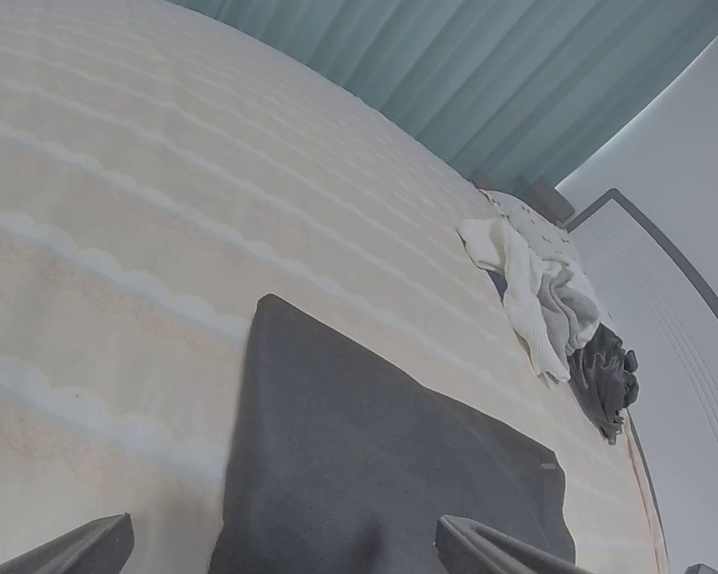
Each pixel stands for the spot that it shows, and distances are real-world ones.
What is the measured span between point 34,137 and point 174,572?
0.29m

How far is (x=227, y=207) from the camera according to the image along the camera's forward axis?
23.8cm

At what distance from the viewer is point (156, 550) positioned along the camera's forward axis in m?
0.08

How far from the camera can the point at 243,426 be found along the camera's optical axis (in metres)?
0.13

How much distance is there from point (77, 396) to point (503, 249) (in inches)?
23.67

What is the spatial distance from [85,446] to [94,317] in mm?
62

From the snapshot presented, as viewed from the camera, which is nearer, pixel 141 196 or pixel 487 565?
pixel 487 565

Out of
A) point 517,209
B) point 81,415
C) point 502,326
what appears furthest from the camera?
point 517,209

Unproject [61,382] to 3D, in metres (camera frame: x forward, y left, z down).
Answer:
(0.094, 0.117, 0.033)

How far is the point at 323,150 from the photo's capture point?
466 mm

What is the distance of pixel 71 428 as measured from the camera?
86 mm

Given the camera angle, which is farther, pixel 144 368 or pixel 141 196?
pixel 141 196

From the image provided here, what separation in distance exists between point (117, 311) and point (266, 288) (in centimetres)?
9.4

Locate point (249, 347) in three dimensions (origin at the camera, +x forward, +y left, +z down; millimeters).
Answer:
(163, 56, 30)

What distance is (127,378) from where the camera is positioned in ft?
0.37

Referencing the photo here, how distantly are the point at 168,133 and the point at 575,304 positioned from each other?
0.62m

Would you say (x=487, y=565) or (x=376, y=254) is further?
(x=376, y=254)

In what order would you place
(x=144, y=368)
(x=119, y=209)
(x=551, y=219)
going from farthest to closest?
1. (x=551, y=219)
2. (x=119, y=209)
3. (x=144, y=368)

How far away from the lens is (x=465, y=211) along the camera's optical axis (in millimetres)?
813

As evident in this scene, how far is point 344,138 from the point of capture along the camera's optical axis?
22.70 inches

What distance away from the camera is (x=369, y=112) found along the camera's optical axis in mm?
1001

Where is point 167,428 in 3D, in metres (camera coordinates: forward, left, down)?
(0.112, 0.078, 0.057)

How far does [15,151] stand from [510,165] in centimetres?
189.5
